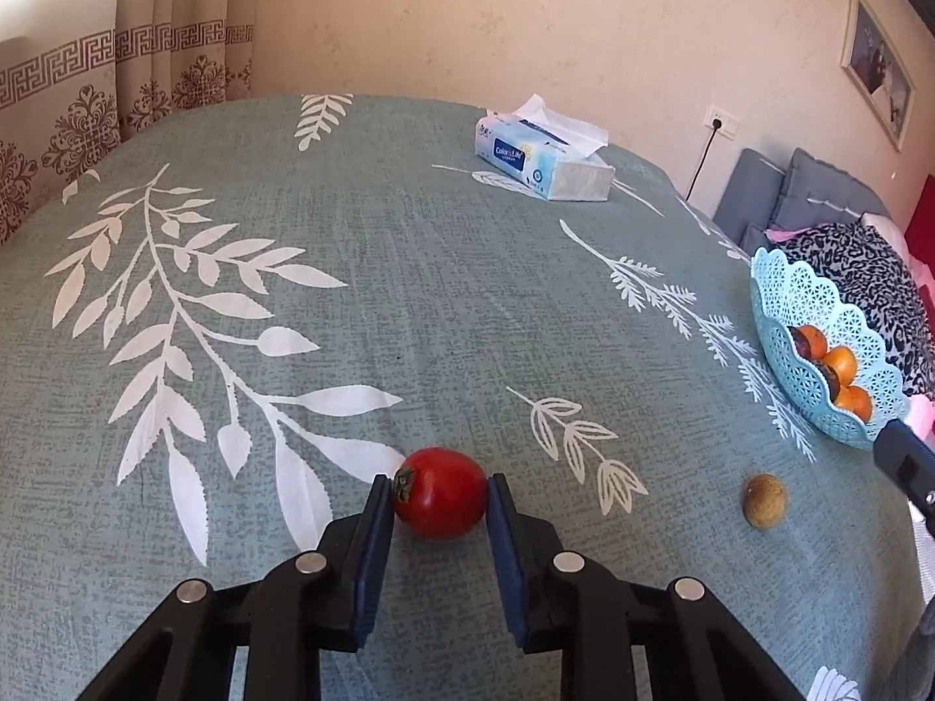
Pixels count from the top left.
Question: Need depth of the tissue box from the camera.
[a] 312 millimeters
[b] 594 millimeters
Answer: [a]

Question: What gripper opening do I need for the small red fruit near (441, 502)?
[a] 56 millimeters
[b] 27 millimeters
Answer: [b]

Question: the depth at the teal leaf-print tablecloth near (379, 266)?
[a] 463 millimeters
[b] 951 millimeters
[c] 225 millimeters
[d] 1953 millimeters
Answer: [c]

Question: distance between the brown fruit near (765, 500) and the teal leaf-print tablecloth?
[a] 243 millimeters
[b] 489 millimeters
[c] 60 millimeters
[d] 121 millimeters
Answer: [a]

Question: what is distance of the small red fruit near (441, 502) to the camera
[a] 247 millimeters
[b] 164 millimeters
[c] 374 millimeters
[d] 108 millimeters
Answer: [d]

